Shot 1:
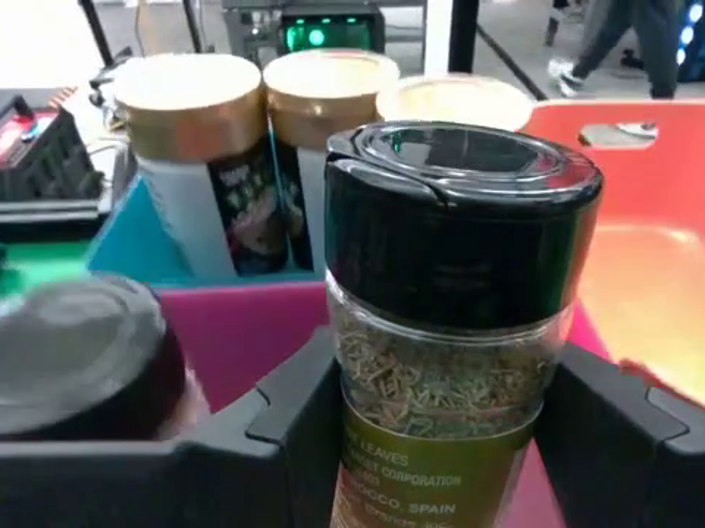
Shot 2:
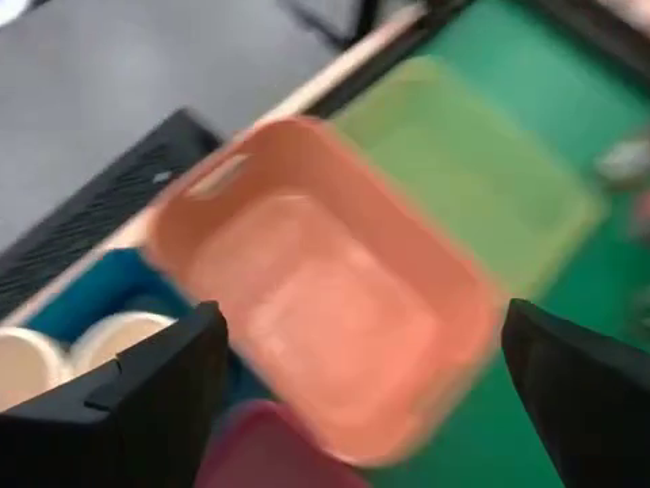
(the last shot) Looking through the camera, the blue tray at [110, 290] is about 0.287 metres away.
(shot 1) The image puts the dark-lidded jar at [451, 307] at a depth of 0.064 metres.
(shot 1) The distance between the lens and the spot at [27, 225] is 0.309 metres.
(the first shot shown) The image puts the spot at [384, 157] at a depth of 0.071 metres.
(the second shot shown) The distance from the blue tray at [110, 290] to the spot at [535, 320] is 0.270 metres.
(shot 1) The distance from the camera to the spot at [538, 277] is 0.063 metres.
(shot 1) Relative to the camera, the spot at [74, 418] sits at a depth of 0.091 metres.
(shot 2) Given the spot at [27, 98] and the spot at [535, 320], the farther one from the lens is the spot at [27, 98].
